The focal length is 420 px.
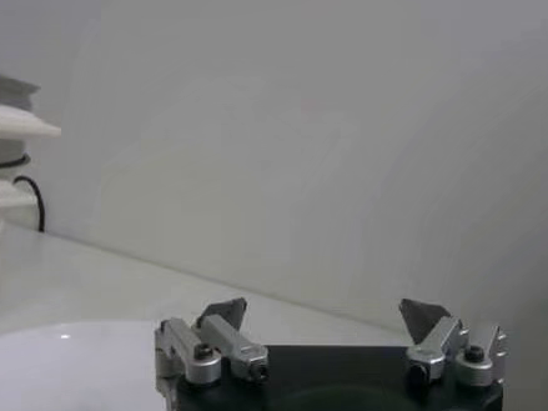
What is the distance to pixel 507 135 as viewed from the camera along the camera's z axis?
0.532 m

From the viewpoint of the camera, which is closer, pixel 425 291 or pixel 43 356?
pixel 43 356

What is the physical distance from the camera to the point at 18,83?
0.354 meters

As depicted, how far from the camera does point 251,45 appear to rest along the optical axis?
1.930 ft

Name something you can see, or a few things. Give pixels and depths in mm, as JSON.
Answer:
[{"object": "white plate", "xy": [28, 380], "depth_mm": 312}]

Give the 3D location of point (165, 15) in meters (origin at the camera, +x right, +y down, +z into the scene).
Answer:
(-0.155, -0.272, 0.610)

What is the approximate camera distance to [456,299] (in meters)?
0.570

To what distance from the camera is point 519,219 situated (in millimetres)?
542

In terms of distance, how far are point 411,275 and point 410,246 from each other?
0.138ft

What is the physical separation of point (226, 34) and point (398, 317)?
0.475 m

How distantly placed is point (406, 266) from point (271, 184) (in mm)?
225

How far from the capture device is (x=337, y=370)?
150mm

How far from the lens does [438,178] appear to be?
55.3 cm

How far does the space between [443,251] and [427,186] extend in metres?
0.095

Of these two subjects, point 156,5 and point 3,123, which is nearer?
point 3,123

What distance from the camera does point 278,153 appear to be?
590 millimetres

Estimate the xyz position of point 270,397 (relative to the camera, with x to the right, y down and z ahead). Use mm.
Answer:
(-1, 63, 134)

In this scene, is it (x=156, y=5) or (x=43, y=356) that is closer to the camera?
(x=43, y=356)
